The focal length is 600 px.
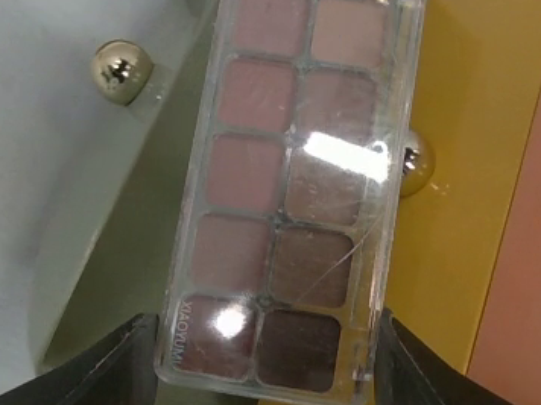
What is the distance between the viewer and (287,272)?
0.144m

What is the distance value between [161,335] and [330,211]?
5.1 cm

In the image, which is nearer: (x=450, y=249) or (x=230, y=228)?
(x=230, y=228)

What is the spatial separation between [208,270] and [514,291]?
7.9 centimetres

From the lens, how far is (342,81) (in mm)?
151

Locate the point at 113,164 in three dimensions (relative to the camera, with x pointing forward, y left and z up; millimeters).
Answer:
(198, 51, 12)

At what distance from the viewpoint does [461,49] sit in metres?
0.212

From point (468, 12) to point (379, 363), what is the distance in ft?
0.479

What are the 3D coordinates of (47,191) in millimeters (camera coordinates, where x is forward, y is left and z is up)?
(263, 97, 4)

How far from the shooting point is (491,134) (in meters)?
0.183

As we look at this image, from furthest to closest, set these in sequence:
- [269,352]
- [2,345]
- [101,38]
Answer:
[101,38] > [2,345] > [269,352]

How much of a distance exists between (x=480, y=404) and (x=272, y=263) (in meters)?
0.068

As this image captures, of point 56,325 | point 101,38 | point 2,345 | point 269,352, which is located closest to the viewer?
point 269,352

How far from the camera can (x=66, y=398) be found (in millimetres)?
89

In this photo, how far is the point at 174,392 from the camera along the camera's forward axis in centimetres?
19.2

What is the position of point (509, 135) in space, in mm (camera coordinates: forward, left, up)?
(177, -71, 20)

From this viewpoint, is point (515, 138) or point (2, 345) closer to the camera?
point (515, 138)

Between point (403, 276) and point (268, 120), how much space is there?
69 mm

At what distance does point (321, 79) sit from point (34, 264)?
0.166 metres

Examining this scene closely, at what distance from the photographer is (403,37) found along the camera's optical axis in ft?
0.500

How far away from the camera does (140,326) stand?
0.433 feet

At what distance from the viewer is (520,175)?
0.548 feet
